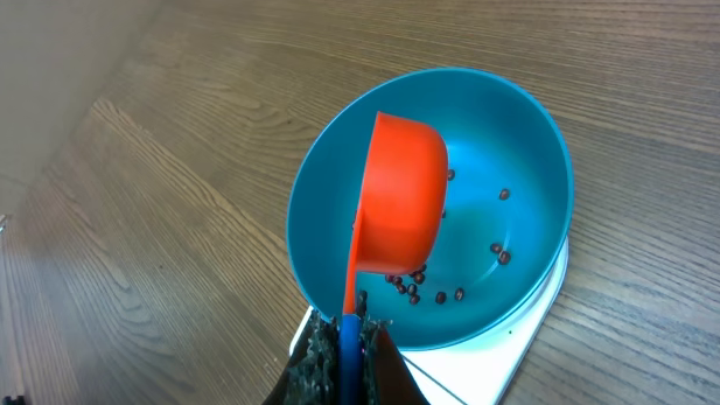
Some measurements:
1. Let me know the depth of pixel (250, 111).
Roughly 49.5 centimeters
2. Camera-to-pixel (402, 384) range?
Roughly 6.1 centimeters
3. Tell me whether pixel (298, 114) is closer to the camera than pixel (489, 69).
No
